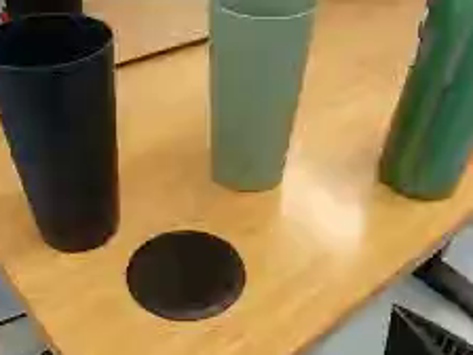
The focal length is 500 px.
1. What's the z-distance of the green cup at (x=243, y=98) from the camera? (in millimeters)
402 mm
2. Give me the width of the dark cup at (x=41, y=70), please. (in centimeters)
7.3 cm
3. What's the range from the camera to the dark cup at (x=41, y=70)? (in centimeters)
29.4 cm
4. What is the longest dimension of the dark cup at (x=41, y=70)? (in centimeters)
17.2 cm
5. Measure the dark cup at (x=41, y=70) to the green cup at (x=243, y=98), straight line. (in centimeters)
16.9 cm
